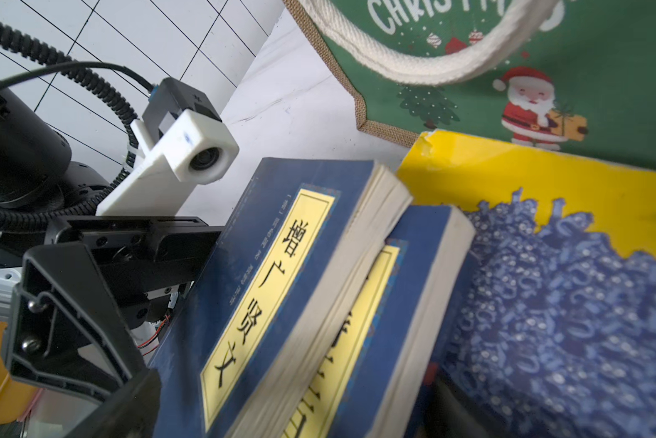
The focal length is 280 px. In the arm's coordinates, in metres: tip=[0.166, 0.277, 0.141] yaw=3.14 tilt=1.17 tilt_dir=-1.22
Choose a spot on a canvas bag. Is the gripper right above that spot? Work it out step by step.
Canvas bag: at (615, 39)
Where the gripper would land: (291, 383)
Offset right in the picture ~ 0.130 m
Offset up in the picture ~ 0.105 m
Picture right, in the arm's axes = (cos(yaw), sin(yaw)) = (cos(3.14), sin(3.14)) = (-1.000, 0.002)
Picture up, in the arm's axes = (-sin(yaw), cos(yaw)) = (-0.002, -1.000)
Move = offset right * picture right + offset up * picture up = 0.130 * (-1.000, 0.002) + 0.105 * (-0.002, -1.000) = (-0.130, -0.105) m
Goal = tip + move = (0.166, 0.277) + (-0.130, -0.105) = (0.036, 0.172) m
Length of the move = sqrt((-0.130)**2 + (-0.105)**2) = 0.167 m
Lined up (within 0.02 m)? 0.167 >= 0.02, so no
